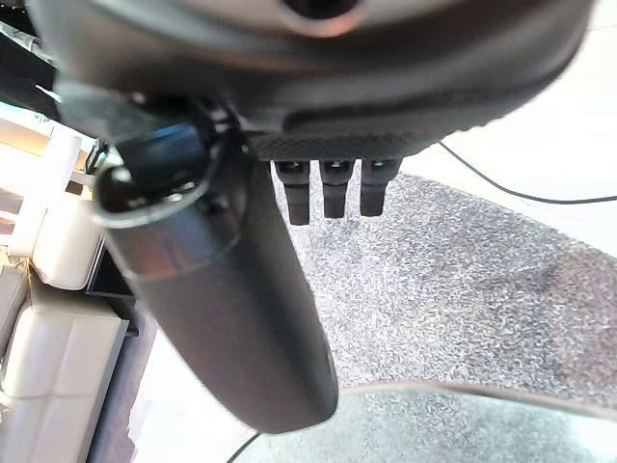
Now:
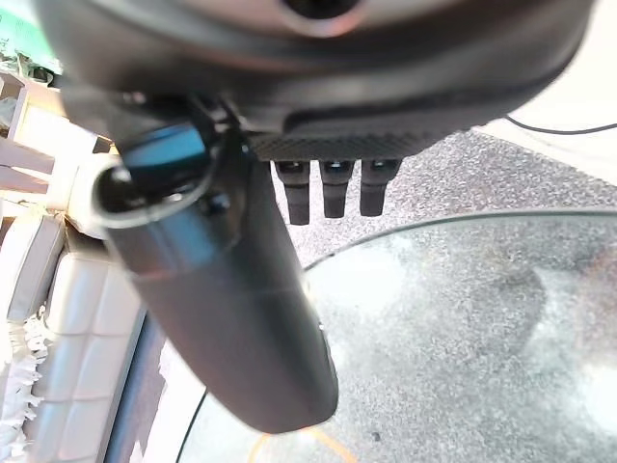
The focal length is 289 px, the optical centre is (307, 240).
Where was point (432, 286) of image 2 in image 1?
[423, 349]
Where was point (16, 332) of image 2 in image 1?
out of view
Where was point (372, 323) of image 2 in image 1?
[362, 387]
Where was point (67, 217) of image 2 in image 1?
[31, 264]
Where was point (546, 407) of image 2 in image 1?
out of view
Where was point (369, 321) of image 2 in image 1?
[359, 385]
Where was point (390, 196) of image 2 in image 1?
[375, 249]
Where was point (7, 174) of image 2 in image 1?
out of view
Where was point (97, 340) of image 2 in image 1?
[59, 401]
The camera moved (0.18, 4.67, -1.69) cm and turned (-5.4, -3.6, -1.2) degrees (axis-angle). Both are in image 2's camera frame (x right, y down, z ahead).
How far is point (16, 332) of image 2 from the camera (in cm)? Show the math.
Match in image 1: out of view, so can't triangulate
Depth ≈ 81.4 cm
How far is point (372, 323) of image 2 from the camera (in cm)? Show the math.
Match in image 1: (362, 387)
Lens distortion: small
Corrected for the turn = (362, 387) rotated by (5.4, 3.6, 1.2) degrees = (376, 357)
Shift in y = 357 - 323 = 34 px
Pixels from centre = 357 - 240 = 117 px
Depth = (focal length * move down - pixels from centre * move ahead) / shift = (289 * 4.67 - 117 * (-1.69)) / 34 = (1349.63 - (-197.73)) / 34 = 1547.36 / 34 = 45.5 cm
